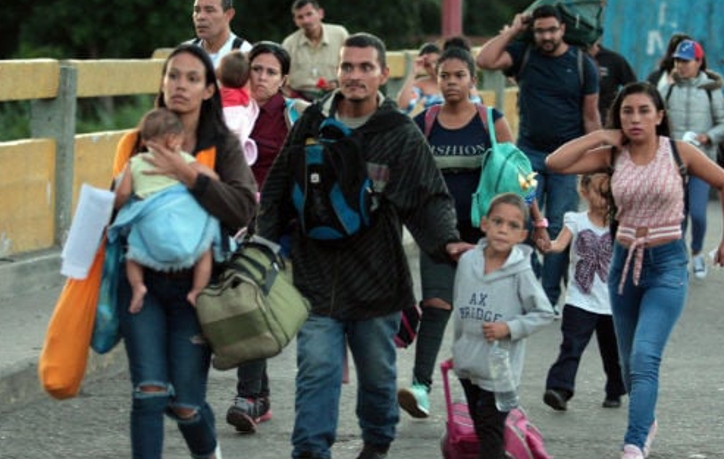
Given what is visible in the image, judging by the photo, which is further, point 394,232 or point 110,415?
point 110,415

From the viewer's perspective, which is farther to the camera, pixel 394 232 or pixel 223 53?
pixel 223 53

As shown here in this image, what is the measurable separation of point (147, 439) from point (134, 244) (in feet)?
2.17

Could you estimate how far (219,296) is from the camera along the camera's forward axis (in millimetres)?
10821

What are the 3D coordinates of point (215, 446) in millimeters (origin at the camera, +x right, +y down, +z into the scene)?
(-508, 751, 11331)

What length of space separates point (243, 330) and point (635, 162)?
253 cm

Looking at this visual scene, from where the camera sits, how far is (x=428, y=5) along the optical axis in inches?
2265

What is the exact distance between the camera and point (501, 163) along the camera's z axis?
48.2 feet

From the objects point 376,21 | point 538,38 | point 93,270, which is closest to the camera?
point 93,270

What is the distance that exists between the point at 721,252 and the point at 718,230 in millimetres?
15969

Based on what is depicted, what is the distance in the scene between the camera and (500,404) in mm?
11614

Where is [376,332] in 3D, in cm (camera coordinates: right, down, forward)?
(5, 38, 1220)

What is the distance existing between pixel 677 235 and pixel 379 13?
4064cm

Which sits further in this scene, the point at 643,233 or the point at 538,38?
the point at 538,38

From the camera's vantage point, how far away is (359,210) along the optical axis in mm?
11968

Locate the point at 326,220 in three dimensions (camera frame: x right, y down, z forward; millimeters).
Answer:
(-129, -32, 11981)

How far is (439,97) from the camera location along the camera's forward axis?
2383 cm

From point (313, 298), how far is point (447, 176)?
2.99 m

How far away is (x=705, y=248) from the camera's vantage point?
25995 millimetres

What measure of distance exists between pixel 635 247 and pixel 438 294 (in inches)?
94.0

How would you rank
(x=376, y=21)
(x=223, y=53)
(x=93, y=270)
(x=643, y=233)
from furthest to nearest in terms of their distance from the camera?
(x=376, y=21)
(x=223, y=53)
(x=643, y=233)
(x=93, y=270)

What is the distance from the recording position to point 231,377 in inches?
645

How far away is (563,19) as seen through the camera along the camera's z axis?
63.4ft
